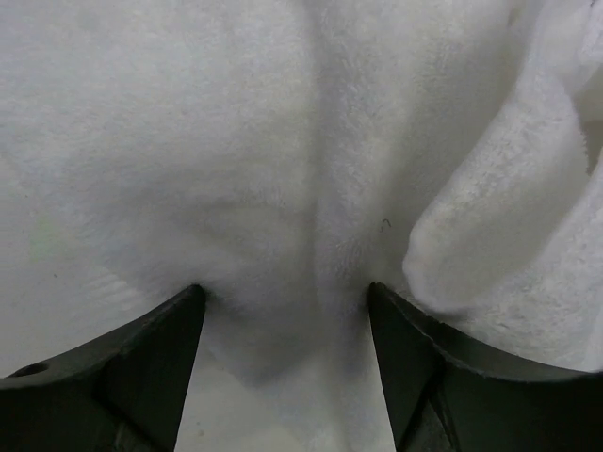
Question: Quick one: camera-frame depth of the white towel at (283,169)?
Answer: 5.4 inches

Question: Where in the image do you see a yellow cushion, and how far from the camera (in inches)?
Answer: not in this picture

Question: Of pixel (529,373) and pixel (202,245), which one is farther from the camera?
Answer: pixel (202,245)

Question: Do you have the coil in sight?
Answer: no

